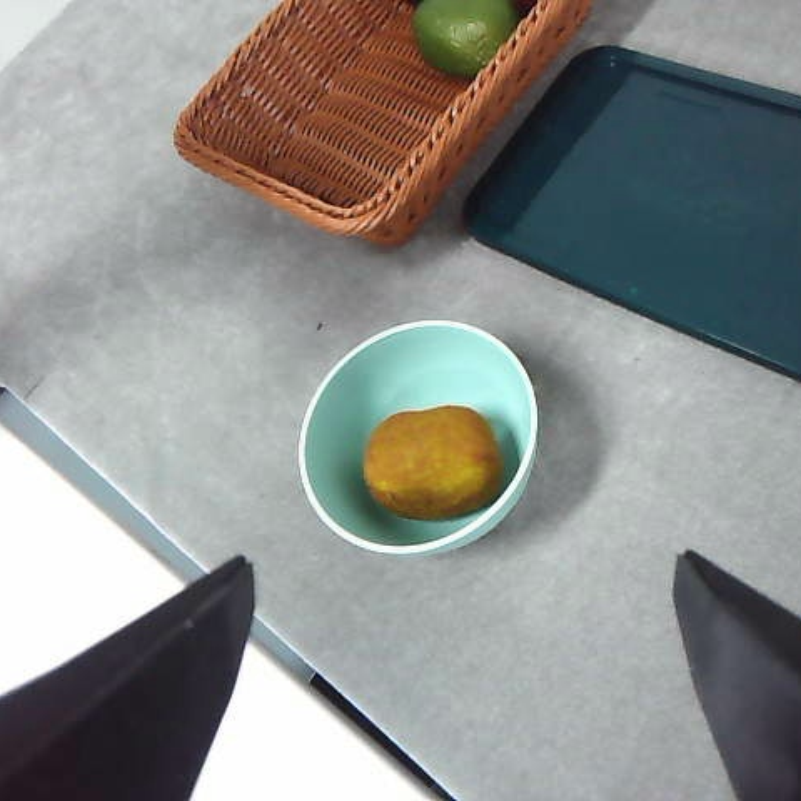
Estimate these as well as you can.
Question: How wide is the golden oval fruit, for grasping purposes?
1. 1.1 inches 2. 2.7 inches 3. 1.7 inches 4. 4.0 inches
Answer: 2

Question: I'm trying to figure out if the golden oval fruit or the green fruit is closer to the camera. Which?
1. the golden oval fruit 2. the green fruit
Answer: 1

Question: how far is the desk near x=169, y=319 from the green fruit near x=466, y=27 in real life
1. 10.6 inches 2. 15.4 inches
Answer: 1

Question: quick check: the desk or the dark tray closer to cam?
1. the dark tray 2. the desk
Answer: 1

